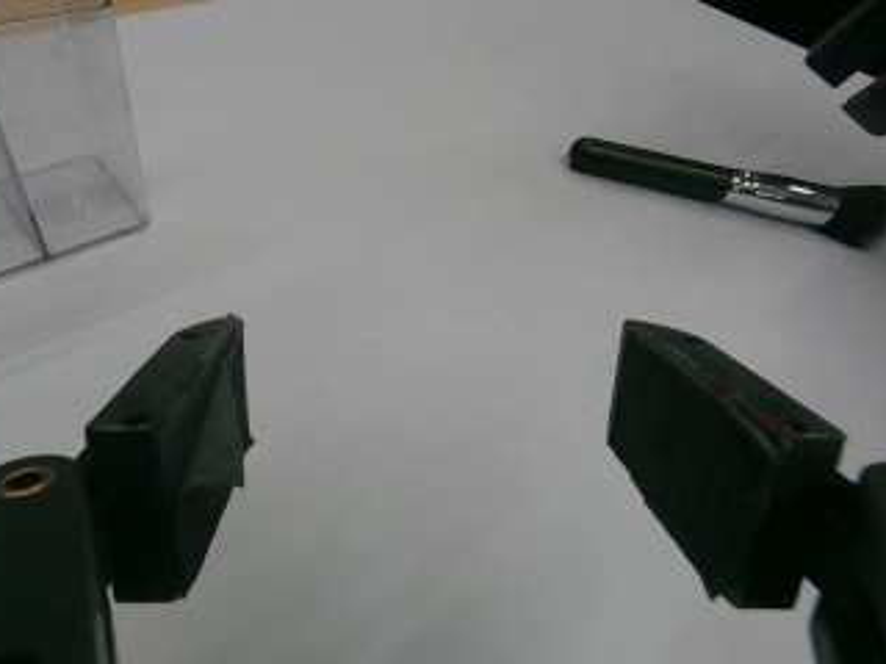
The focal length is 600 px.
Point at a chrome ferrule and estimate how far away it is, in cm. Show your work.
Position in the image: (793, 200)
Edges: (732, 184), (834, 210)
Span in pixels = √((834 − 732)² + (210 − 184)²) = 105 px
True span ≈ 4.9 cm
Depth = focal length × true span ÷ span in pixels = 600 × 4.9 ÷ 105 = 28.0 cm
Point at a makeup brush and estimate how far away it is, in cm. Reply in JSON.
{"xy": [856, 214], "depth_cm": 28.7}
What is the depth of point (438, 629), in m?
0.16
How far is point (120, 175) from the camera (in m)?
0.22
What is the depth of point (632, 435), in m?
0.09
